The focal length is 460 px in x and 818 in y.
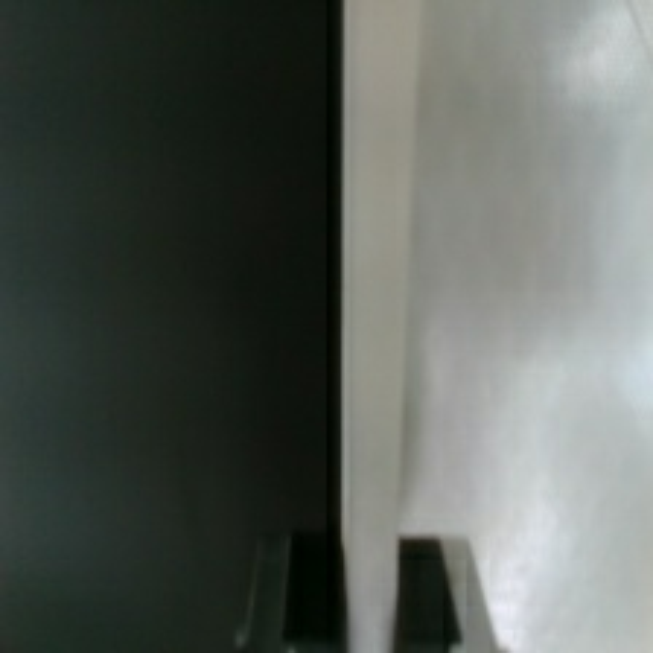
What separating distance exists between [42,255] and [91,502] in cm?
4.8

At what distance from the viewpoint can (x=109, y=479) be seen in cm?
15.3

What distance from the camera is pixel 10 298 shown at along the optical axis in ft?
0.471

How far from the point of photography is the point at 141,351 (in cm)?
14.6

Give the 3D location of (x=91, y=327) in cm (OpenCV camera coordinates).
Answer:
(-7.5, 0.1, 14.5)

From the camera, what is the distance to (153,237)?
0.460 feet

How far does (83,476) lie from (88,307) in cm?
3.3

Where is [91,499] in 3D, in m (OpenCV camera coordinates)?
(-0.080, 0.034, 0.155)

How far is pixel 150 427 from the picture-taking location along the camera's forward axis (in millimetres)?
150

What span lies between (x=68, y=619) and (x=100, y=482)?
1.32 inches

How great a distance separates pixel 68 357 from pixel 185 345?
0.122ft

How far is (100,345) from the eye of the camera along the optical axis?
146 mm

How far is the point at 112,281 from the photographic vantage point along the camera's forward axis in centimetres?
14.3

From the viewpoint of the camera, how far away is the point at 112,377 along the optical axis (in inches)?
5.82

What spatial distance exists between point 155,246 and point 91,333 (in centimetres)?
2.7

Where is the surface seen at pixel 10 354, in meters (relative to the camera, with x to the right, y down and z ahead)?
(-0.102, 0.006, 0.146)

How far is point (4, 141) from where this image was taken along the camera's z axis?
13.5 centimetres
